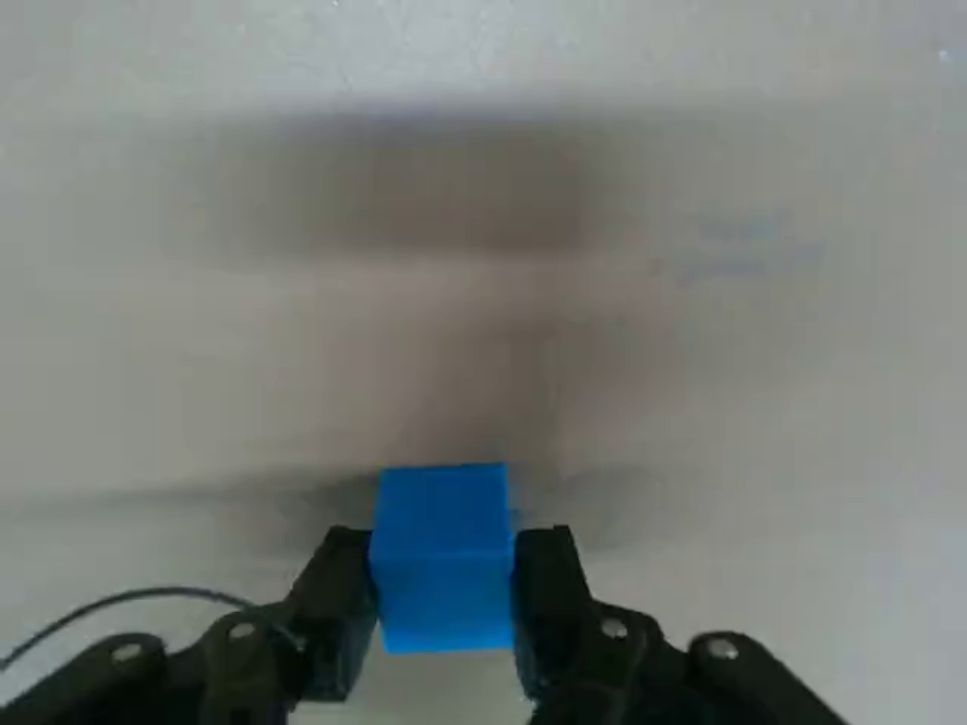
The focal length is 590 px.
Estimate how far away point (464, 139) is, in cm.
12.9
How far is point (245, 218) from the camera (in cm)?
13.4
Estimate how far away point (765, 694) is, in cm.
8.6
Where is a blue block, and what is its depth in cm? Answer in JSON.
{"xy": [441, 547], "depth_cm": 13.0}
